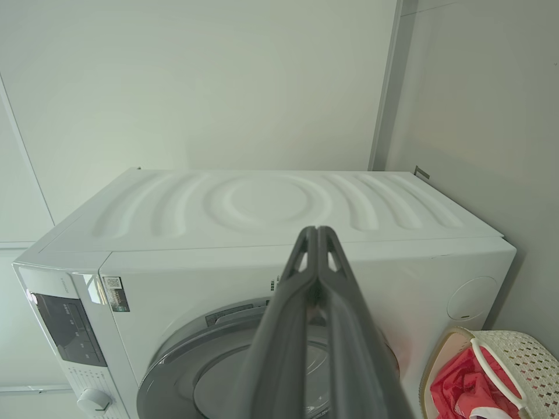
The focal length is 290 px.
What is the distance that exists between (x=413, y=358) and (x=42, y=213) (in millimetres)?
795

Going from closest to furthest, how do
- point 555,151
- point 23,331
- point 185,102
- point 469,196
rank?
point 555,151 → point 469,196 → point 185,102 → point 23,331

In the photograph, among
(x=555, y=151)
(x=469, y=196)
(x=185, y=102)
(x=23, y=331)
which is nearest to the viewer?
(x=555, y=151)

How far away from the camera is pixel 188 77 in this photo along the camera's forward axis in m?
0.58

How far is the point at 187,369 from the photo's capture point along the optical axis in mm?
325

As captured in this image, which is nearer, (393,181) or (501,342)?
(501,342)

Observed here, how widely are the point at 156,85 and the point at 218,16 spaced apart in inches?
6.94

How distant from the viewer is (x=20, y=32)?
0.52 m

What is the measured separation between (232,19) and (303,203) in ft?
1.27

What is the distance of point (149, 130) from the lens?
2.022 ft

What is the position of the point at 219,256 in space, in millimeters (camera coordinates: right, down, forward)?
(-63, 49, 310)

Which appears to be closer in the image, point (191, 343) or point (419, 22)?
point (191, 343)

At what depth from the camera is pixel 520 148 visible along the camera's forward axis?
330 millimetres

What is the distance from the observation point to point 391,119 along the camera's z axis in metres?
0.65

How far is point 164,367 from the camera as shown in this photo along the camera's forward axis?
0.31 metres

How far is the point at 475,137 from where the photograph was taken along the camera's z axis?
1.330 ft

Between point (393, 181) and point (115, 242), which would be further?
point (393, 181)

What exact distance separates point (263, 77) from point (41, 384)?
1.16 metres

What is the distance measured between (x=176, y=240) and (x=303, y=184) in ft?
0.73

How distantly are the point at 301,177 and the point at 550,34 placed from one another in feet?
1.22

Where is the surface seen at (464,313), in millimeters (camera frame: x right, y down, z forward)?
(245, 139, 359)

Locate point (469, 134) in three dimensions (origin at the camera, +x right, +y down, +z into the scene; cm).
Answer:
(29.3, -11.8, 41.7)

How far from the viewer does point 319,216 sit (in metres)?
0.39
